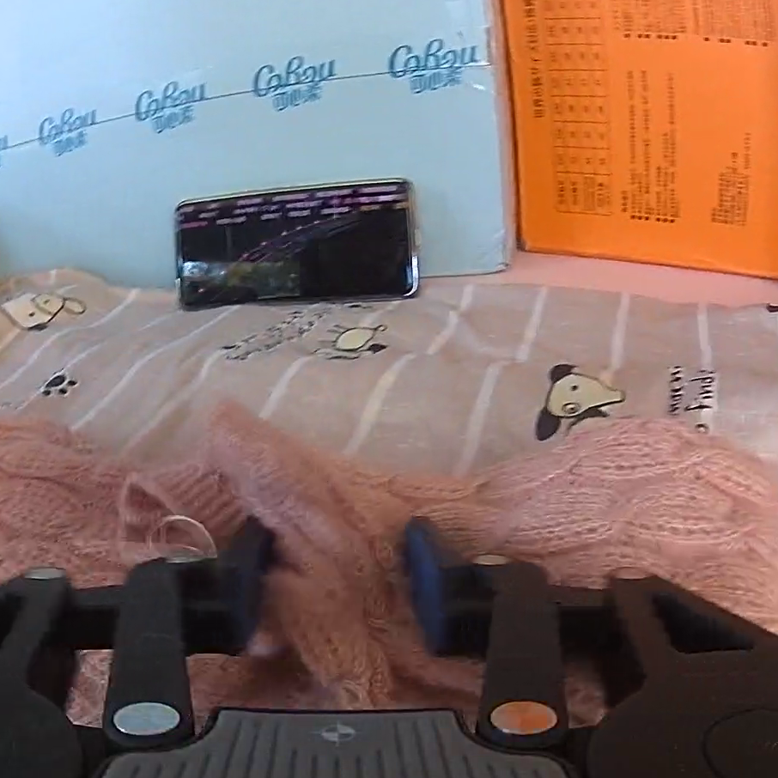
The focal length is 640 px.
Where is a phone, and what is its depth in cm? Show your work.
Position in the image: (300, 255)
Opposite edges: (291, 188), (299, 300)
Size in the image = √((299 − 291)² + (300 − 188)²) = 112 px
Real size ≈ 7.2 cm
Distance = focal length × real size ÷ size in the image = 640 × 7.2 ÷ 112 = 41.1 cm
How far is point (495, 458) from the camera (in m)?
0.215
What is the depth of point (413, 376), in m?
0.265
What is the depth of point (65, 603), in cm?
7.9
